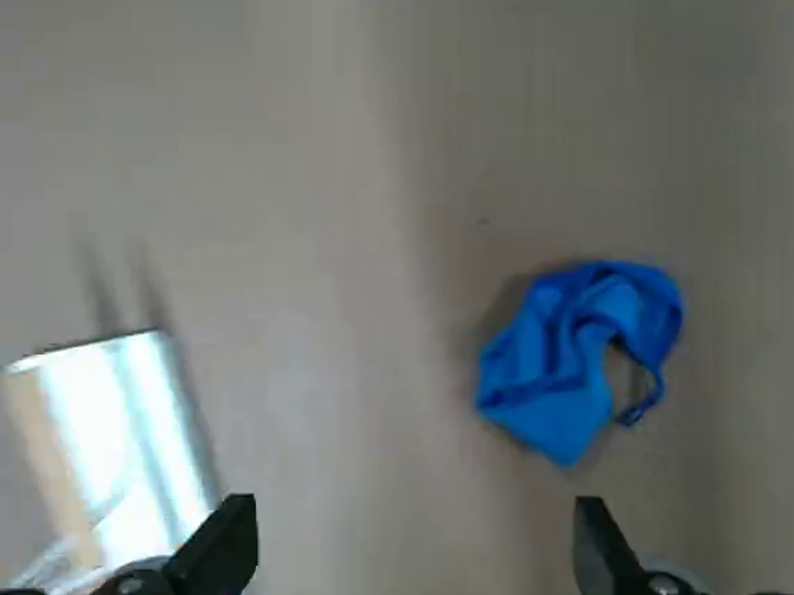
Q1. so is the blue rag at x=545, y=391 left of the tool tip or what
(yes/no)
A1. no

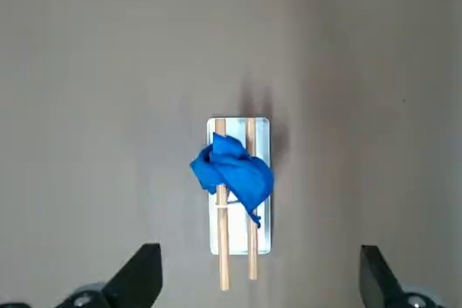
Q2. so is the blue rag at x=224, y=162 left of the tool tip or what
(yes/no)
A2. yes

